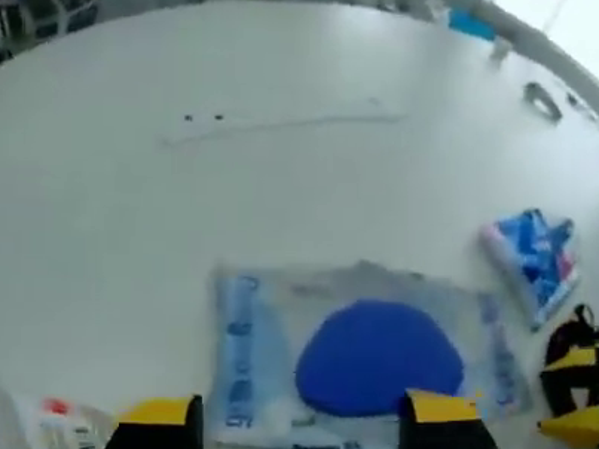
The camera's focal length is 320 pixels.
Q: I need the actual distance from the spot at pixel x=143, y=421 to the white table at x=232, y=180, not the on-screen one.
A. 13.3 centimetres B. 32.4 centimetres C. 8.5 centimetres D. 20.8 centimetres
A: D
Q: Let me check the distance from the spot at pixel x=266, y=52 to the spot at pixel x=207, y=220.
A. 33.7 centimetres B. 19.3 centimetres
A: A
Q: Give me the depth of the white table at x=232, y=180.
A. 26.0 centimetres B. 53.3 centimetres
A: A
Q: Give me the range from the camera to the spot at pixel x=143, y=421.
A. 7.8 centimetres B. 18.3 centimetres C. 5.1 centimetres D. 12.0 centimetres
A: A
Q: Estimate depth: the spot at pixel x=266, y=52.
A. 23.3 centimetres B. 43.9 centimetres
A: B
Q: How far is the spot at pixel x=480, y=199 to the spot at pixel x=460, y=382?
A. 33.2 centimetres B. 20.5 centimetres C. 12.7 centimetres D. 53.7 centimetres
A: B
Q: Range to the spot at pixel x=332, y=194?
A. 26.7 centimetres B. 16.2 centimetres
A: A
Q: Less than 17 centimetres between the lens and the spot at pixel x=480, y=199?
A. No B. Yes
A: A
